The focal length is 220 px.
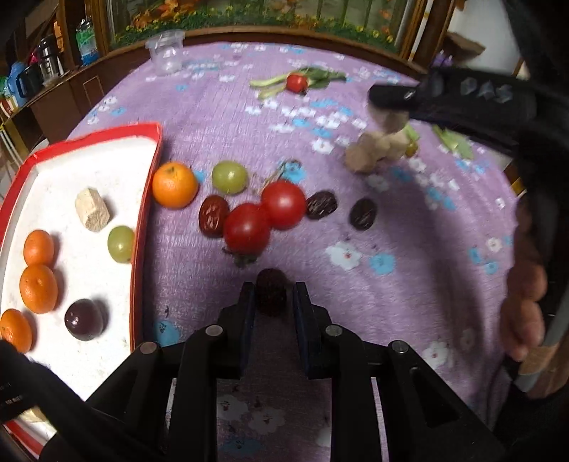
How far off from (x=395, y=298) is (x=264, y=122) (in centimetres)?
21.4

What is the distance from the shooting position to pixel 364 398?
44 millimetres

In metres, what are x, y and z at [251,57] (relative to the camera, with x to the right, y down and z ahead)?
(-0.048, -0.382, 0.362)

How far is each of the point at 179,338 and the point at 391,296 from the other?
5.66 inches

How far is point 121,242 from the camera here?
11.5cm

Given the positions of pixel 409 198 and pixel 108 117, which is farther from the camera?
pixel 108 117

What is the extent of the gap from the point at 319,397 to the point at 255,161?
0.187 metres

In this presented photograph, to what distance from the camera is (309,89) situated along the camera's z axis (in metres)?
0.284

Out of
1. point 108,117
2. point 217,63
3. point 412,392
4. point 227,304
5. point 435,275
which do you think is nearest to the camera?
point 412,392

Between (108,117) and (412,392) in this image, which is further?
(108,117)

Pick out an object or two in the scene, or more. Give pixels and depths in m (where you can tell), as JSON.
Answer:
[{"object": "pale cut block", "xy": [91, 210], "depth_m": 0.116}, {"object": "red-rimmed tray", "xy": [142, 227], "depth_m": 0.121}, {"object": "dark plum", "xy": [84, 319]}, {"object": "dark wrinkled date", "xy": [271, 290], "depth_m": 0.119}, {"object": "red date", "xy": [213, 220], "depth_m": 0.137}, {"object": "green grape", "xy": [121, 243], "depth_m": 0.115}]

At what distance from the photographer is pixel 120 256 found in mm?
116

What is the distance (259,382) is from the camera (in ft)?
0.339

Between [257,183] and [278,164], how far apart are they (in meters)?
0.031

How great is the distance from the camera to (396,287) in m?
0.140

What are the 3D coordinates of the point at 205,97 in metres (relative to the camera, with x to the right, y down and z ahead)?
(-0.091, -0.183, 0.246)

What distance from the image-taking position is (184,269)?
13.3 cm

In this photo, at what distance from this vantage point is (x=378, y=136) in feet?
0.620
